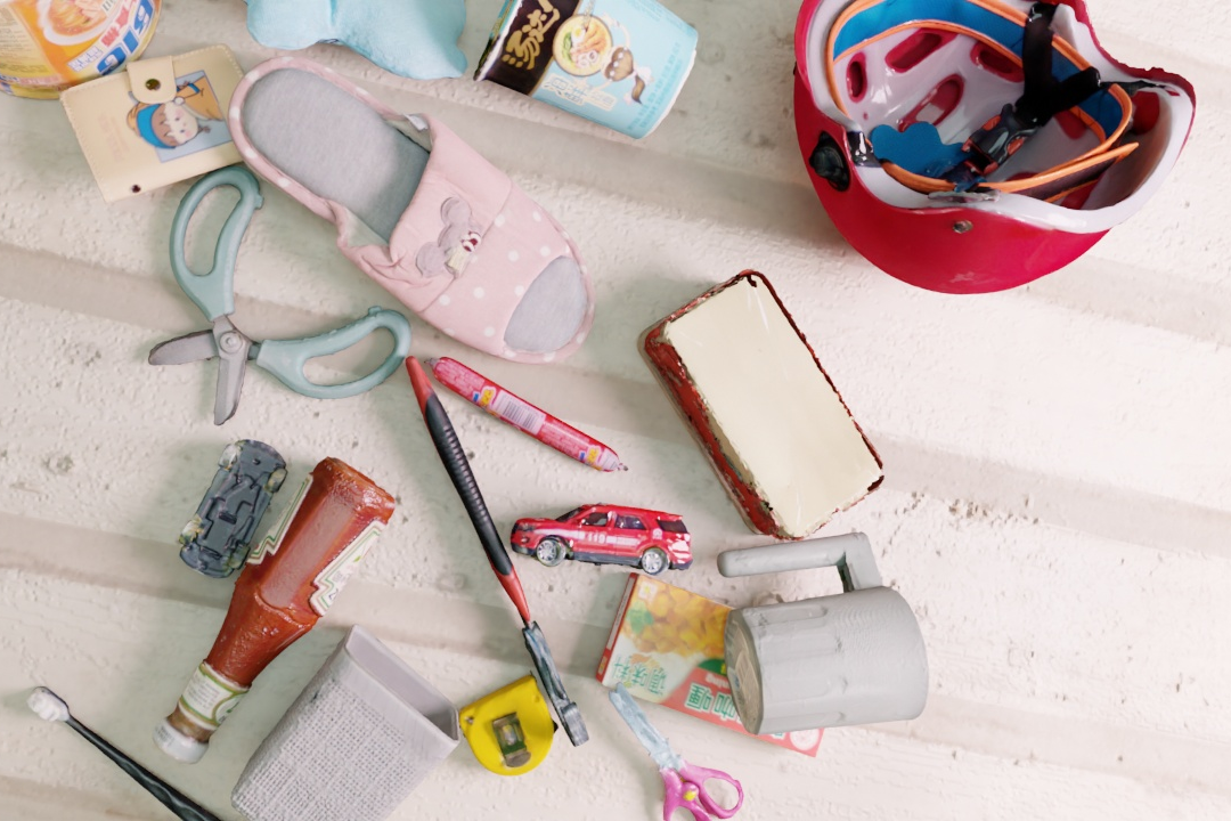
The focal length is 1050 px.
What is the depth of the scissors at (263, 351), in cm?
68.6
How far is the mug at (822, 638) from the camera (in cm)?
66.6
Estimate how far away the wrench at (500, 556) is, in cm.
68.2
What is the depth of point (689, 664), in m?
0.69
